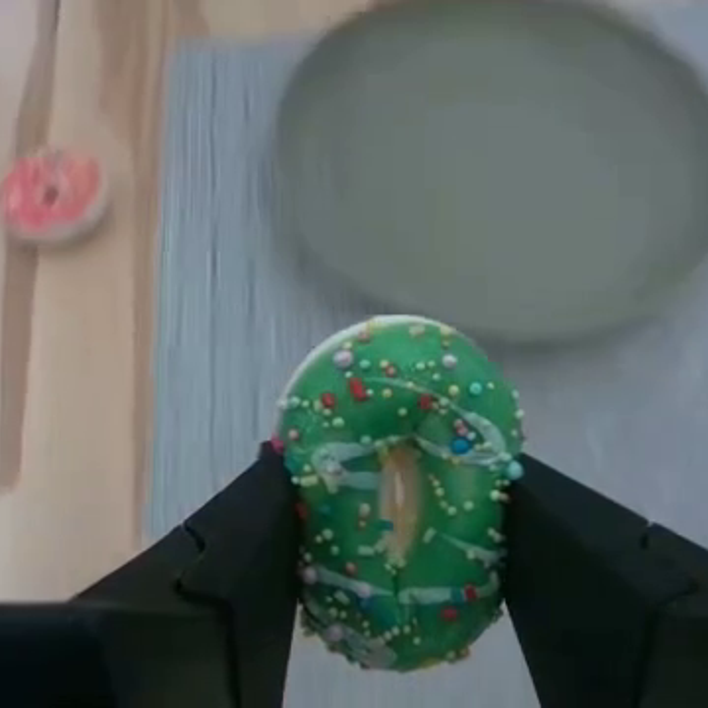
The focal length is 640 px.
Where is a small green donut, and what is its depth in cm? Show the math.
Pixel: (398, 435)
Edge pixels: (398, 317), (398, 669)
Size in the image = 669 − 317 = 352 px
Actual size ≈ 5.1 cm
Distance = focal length × actual size / size in the image = 640 × 5.1 / 352 = 9.3 cm
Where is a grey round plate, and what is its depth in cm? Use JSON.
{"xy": [508, 146], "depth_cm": 29.8}
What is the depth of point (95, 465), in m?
0.242
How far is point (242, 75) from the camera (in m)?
0.328
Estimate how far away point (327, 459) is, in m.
0.091
